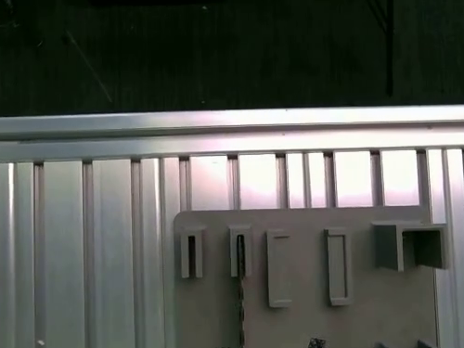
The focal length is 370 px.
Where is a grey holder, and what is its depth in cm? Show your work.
Location: (418, 244)
Edges: (374, 246), (446, 246)
Apparent span = 446 - 374 = 72 px
True span: about 5.1 cm
Depth = focal length * true span / apparent span = 370 * 5.1 / 72 = 26.2 cm
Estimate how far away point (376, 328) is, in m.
0.291
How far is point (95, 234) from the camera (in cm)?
29.6
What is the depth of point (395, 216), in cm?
29.8
